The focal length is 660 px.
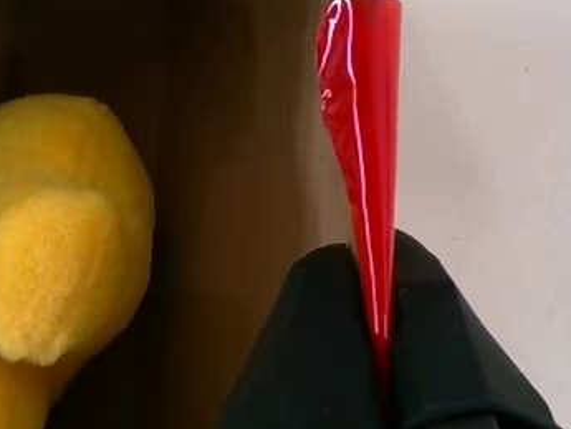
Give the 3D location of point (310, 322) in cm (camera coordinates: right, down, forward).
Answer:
(0.3, 1.1, 6.7)

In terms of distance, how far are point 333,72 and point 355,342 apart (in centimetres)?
3.5

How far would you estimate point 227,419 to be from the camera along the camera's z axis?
62mm

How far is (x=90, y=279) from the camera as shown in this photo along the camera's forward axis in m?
0.133

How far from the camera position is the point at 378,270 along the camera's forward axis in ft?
0.235

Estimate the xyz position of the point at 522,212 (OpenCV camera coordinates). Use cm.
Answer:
(6.7, -0.1, 18.0)

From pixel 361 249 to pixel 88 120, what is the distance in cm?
9.4

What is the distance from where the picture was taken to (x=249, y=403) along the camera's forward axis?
6.1 centimetres

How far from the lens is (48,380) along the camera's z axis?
140 millimetres

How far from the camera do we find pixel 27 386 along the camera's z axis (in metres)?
0.133

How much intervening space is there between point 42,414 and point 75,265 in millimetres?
35

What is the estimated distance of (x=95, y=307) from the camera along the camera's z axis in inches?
5.37

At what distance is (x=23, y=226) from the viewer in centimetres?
12.4

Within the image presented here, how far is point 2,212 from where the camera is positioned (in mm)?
124

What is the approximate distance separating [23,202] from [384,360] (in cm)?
8.6

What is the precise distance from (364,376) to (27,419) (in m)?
0.096

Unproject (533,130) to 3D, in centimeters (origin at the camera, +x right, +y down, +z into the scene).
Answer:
(7.0, -2.4, 17.9)
